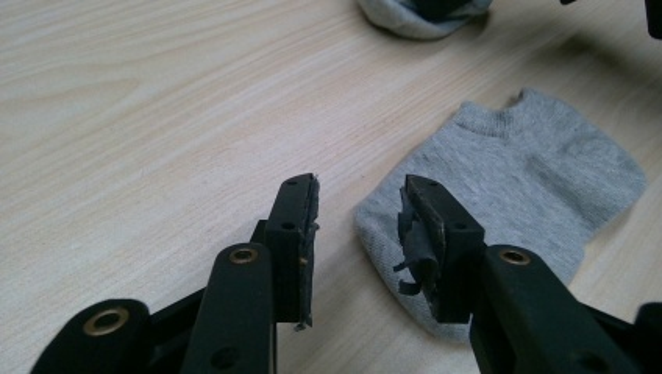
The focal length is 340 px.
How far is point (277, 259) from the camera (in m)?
0.074
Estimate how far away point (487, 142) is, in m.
0.161
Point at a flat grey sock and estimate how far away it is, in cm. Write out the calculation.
Pixel: (516, 194)
Edge pixels: (426, 141), (567, 282)
Apparent span = √((567 − 426)² + (282 − 141)²) = 199 px
Real span ≈ 8.1 cm
Depth = focal length × real span / apparent span = 340 × 8.1 / 199 = 13.8 cm
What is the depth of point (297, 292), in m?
0.073
